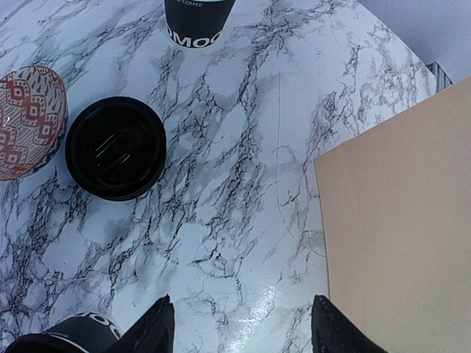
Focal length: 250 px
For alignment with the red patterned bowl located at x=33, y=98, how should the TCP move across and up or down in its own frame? 8.9 in to the left and 3.4 in up
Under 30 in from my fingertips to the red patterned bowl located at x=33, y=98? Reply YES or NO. YES
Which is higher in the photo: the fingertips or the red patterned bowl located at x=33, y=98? the red patterned bowl located at x=33, y=98
